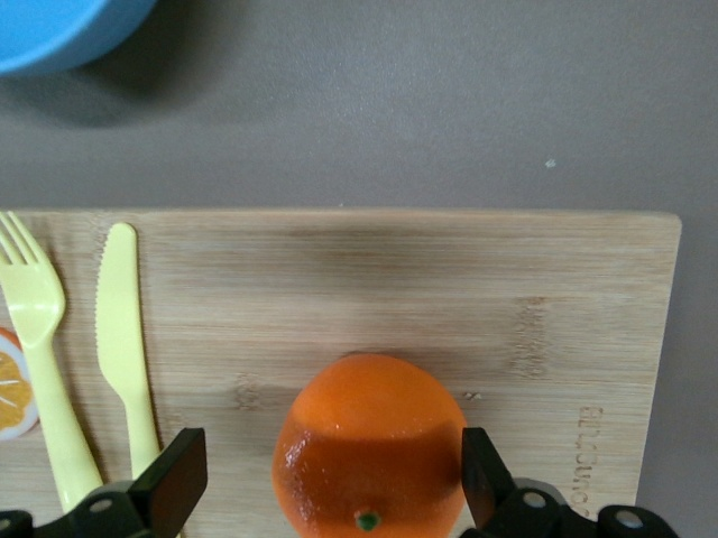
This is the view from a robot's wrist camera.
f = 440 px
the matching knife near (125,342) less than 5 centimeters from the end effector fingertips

Nope.

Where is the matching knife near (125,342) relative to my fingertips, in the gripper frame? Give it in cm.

9.5 centimeters to the left, 2.9 centimeters up, 3.0 centimeters forward.

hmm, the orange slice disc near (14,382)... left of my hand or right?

Left.

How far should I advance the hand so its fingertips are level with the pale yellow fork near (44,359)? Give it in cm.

2.7 centimeters.

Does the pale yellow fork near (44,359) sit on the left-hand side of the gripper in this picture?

Yep.

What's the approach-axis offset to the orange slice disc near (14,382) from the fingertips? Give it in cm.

3.4 centimeters.

